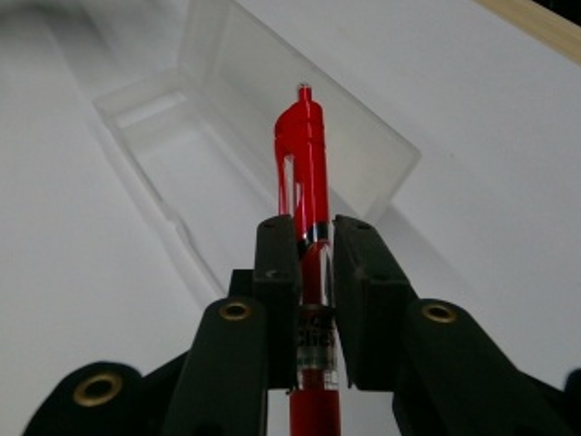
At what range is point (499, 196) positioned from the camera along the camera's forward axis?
0.277 meters

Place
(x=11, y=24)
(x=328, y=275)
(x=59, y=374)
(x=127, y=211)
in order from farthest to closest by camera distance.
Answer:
(x=11, y=24)
(x=127, y=211)
(x=59, y=374)
(x=328, y=275)

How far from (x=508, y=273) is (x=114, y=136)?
0.286 metres

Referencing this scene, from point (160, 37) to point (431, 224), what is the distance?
0.294 metres

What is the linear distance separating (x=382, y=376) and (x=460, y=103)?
1.009 feet

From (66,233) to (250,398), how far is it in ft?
0.793

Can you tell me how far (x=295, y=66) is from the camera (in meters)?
0.227

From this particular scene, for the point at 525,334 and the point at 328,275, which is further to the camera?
the point at 525,334

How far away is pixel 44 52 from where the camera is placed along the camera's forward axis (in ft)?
1.148

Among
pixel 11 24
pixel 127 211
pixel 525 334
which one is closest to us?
pixel 525 334

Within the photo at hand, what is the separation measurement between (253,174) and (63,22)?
0.271m

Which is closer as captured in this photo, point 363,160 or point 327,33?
point 363,160

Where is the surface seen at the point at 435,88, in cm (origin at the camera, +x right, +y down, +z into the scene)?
(12.0, -10.8, 33.7)

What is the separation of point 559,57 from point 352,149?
282mm

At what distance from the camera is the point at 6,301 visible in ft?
0.725

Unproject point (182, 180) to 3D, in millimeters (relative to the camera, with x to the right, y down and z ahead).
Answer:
(-76, -26, 274)

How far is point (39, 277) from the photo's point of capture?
230mm

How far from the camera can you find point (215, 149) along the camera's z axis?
29.1cm

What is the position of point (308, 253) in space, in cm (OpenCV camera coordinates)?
(0.4, 0.8, 9.3)

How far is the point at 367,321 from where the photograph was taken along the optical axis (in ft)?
0.234

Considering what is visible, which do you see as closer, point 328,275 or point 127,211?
point 328,275

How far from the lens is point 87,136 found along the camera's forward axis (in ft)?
0.967

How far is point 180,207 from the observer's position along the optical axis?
0.262 m
